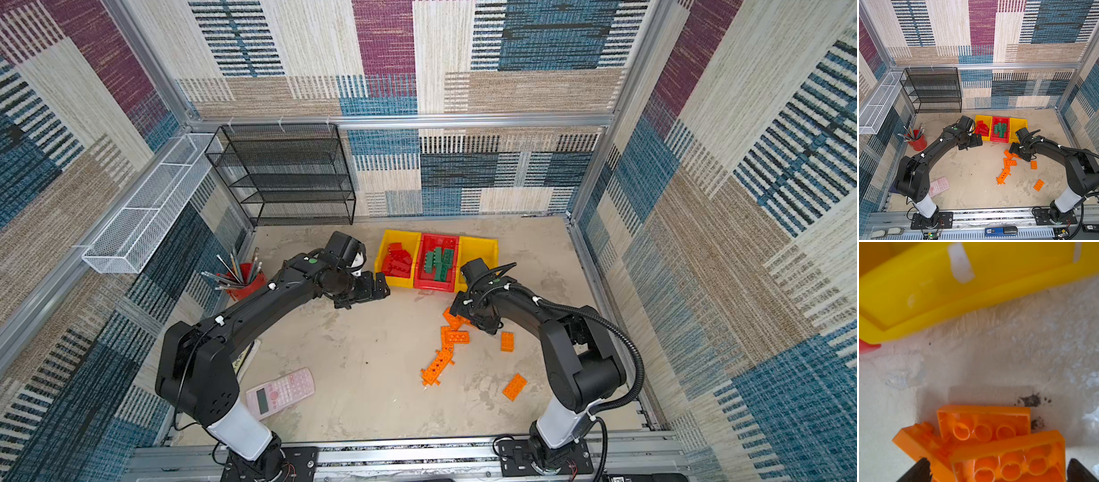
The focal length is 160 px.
Q1. How much should the claw move across and up or down to aim at the upturned orange plastic brick located at [1009, 471]?
A1. Right: 0.8 centimetres, then up: 0.0 centimetres.

Q2. What is the depth value of the upturned orange plastic brick located at [1009, 471]?
A2. 9.4 centimetres.

